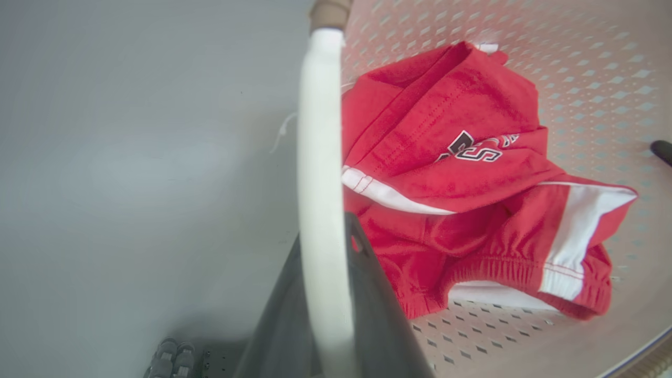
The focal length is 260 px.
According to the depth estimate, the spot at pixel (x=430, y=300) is 203 mm from the camera.
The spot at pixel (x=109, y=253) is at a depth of 324 mm.
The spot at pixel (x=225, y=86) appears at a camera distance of 353 mm.
